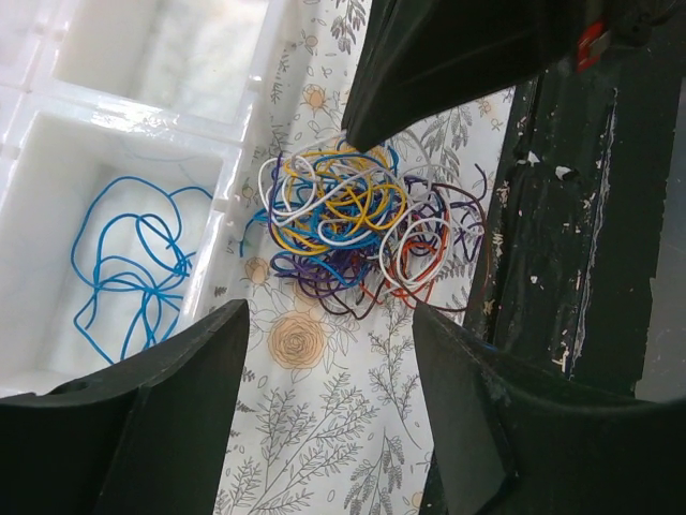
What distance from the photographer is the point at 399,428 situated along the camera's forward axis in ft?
0.964

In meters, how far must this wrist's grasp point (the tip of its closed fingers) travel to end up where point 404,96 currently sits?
0.088

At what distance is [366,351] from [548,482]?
0.791 feet

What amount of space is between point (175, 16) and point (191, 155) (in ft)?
0.524

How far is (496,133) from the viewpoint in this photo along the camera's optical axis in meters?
0.331

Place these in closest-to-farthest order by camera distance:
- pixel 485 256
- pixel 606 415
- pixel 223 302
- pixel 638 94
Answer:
pixel 606 415, pixel 223 302, pixel 485 256, pixel 638 94

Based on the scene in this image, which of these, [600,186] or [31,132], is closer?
[31,132]

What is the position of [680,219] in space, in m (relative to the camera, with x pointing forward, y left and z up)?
(0.337, -0.280, 0.034)

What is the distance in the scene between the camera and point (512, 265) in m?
0.323

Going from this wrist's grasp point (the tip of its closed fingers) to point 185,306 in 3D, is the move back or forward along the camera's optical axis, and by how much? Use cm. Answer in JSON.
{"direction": "forward", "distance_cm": 6.7}

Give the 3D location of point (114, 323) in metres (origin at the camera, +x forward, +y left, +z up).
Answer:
(0.285, 0.150, -0.042)

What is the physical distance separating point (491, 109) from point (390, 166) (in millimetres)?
99

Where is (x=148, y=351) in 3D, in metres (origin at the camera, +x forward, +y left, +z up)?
(0.096, 0.043, -0.021)

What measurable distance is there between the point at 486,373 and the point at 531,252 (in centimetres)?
27.2

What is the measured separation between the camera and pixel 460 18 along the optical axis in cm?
13.8

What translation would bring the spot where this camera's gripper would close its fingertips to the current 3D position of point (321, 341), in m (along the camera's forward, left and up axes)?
(0.148, 0.008, -0.039)

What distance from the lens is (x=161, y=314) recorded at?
288mm

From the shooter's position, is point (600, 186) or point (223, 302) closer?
point (223, 302)

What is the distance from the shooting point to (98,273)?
28.5cm

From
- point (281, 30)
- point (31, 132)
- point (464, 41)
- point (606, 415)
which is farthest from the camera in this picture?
point (281, 30)

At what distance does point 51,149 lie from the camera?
0.772 ft

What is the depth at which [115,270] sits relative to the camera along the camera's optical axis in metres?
0.289

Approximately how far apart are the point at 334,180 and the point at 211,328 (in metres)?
0.173

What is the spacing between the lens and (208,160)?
23.4 centimetres

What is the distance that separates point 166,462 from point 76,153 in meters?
0.243

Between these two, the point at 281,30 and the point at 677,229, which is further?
the point at 677,229

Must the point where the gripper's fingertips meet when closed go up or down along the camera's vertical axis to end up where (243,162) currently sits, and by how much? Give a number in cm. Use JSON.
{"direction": "up", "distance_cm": 7.3}
